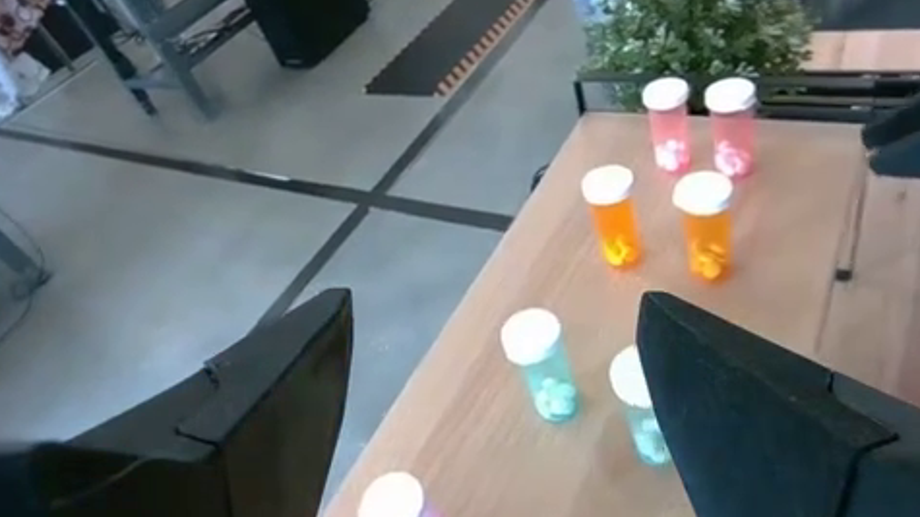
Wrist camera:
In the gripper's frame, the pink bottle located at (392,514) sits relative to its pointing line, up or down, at 5.5 inches down.
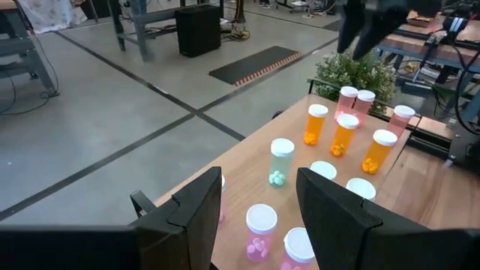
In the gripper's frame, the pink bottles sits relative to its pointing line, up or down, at 3.2 inches down.
